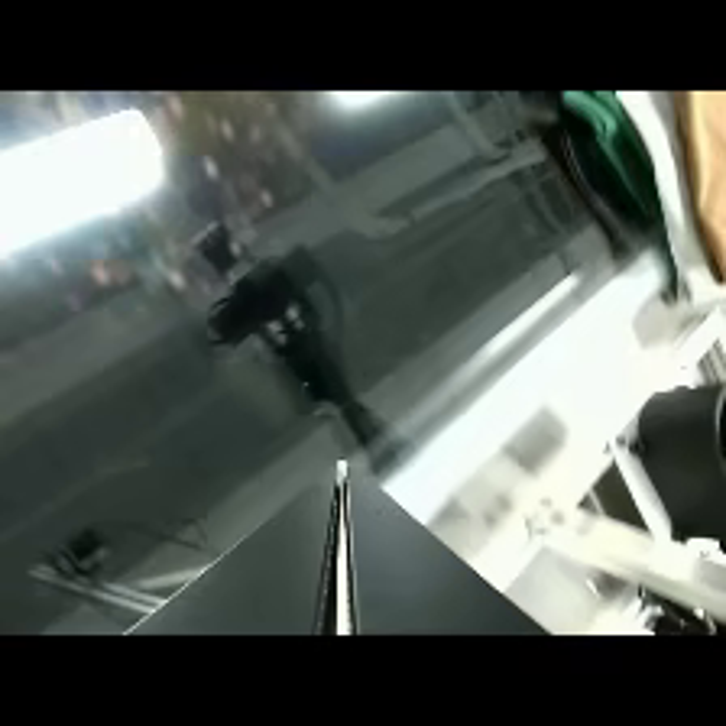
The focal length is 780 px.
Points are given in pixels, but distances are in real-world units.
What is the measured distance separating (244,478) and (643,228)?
0.485 meters

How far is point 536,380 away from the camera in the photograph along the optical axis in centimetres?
62.3

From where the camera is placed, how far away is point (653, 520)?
25.99 inches

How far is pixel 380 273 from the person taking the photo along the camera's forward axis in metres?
0.542

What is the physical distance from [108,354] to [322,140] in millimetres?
211

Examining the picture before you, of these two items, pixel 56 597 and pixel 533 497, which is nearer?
pixel 56 597

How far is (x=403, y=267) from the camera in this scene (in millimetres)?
555

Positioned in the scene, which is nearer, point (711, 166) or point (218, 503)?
point (218, 503)

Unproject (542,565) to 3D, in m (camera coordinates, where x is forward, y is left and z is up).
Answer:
(0.592, -0.155, -0.145)

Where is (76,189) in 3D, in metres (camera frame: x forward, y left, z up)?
(0.425, 0.143, 0.102)

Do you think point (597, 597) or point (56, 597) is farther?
point (597, 597)

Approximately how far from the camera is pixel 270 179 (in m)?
0.496

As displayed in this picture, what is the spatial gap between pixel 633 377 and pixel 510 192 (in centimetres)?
20.8

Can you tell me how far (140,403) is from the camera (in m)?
0.432

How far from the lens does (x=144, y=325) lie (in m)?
0.437

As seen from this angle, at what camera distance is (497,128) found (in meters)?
0.630

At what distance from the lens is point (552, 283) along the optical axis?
2.130 ft

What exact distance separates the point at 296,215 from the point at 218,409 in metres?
0.139

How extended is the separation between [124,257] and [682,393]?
1.583 ft

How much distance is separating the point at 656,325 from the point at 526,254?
0.184 meters

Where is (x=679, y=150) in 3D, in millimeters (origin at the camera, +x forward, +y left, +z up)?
(737, -322, 213)
